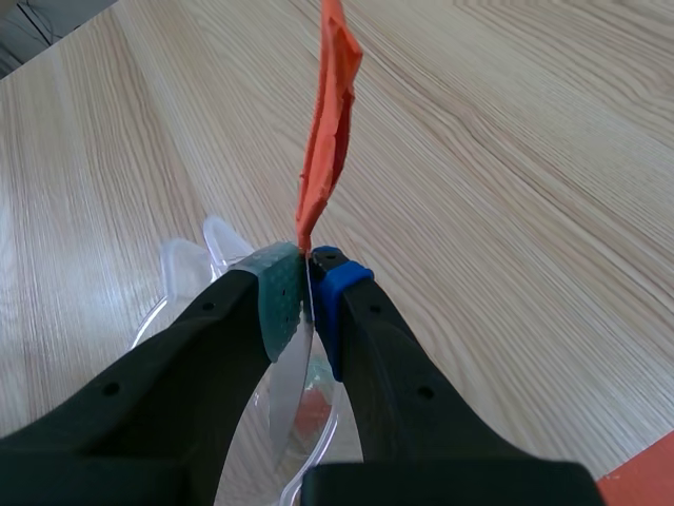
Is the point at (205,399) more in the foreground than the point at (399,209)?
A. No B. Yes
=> B
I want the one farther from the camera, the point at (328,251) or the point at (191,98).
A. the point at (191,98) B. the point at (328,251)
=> A
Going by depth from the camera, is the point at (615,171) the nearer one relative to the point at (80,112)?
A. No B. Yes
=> B
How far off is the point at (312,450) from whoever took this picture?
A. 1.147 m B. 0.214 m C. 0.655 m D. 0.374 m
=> B
